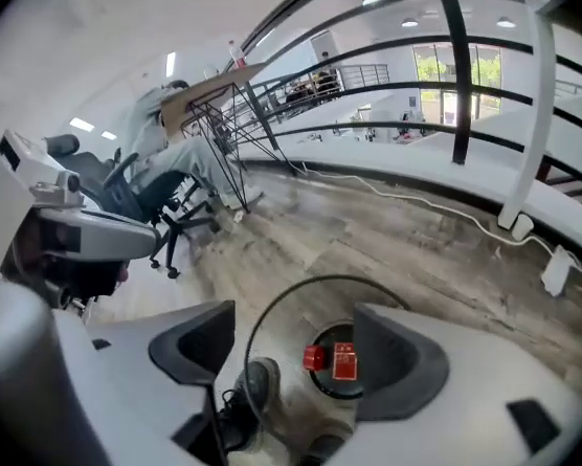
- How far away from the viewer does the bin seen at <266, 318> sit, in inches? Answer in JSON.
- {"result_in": 19.2}
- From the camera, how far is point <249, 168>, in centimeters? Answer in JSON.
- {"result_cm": 167.9}
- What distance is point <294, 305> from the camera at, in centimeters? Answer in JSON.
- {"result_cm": 48.8}
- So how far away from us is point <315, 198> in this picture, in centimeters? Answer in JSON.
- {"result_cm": 83.2}
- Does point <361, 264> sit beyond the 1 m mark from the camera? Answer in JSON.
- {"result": false}
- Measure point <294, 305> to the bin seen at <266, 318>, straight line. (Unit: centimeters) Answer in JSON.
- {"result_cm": 10.7}
